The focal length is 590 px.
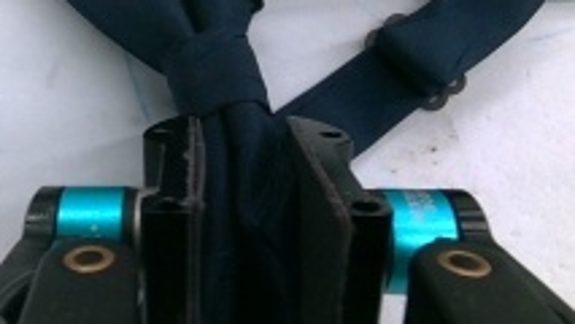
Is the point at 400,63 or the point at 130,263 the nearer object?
the point at 130,263

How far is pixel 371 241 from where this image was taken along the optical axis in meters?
0.077

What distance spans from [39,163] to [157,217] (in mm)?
51

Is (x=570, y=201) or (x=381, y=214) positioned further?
(x=570, y=201)

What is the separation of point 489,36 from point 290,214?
6.5 centimetres

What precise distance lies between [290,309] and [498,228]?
2.24 inches

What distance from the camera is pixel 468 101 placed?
137 mm

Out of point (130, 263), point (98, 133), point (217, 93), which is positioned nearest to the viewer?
point (130, 263)

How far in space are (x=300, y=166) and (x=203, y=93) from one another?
0.065 feet

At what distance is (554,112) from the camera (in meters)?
0.141

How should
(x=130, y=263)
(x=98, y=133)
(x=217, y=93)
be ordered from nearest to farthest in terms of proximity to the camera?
(x=130, y=263)
(x=217, y=93)
(x=98, y=133)

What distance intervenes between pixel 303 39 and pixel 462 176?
0.147 ft

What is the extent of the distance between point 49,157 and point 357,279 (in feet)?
0.220

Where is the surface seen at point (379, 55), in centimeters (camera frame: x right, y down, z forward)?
(1.8, -2.2, 12.2)

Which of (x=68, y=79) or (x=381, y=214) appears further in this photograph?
(x=68, y=79)

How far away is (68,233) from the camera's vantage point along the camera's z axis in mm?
77

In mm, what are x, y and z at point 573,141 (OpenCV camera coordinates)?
(61, -5, 139)

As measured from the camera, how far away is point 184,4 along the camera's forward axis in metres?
0.108

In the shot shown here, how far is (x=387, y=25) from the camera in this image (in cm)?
12.7

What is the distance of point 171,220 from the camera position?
7.2 centimetres

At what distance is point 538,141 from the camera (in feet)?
0.451

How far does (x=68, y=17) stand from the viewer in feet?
0.402

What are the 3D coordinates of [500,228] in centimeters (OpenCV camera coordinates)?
(4.2, 1.3, 12.8)
